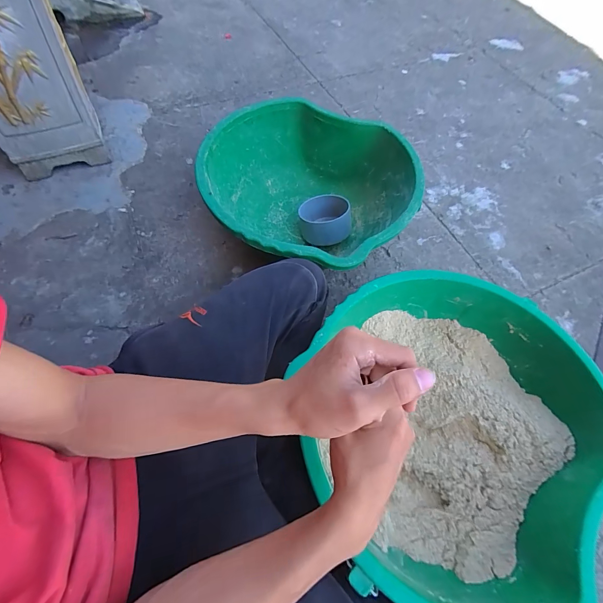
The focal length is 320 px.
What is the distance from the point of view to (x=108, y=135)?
36.98 inches

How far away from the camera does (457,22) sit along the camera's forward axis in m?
1.419

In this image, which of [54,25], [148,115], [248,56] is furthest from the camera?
[248,56]

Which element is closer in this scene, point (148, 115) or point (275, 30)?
point (148, 115)

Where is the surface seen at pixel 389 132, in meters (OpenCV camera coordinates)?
(0.197, -0.388, 0.711)

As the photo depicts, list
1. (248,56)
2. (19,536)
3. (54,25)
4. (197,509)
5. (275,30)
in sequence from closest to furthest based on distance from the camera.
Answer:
(19,536) < (197,509) < (54,25) < (248,56) < (275,30)

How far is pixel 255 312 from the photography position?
0.450 m

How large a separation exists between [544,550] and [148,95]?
1433 mm

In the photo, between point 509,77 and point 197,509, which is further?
point 509,77

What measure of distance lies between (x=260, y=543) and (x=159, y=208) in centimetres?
76.8

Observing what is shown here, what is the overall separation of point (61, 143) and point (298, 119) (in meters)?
0.597

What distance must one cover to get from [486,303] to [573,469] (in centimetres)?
26.1

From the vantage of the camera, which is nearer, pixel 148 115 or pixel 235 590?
pixel 235 590

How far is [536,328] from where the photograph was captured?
1.765 ft

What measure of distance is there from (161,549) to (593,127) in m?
1.678

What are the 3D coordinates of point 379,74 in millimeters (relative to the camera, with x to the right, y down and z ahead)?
(295, -872, 1184)

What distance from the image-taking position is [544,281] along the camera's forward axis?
31.37 inches

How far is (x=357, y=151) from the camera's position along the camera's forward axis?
777 mm

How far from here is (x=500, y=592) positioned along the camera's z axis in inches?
16.39

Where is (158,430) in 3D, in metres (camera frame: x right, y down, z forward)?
(-0.128, 0.114, 0.287)

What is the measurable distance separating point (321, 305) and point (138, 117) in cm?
93.8

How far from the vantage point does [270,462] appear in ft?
1.551

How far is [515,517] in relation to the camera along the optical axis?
1.556 ft
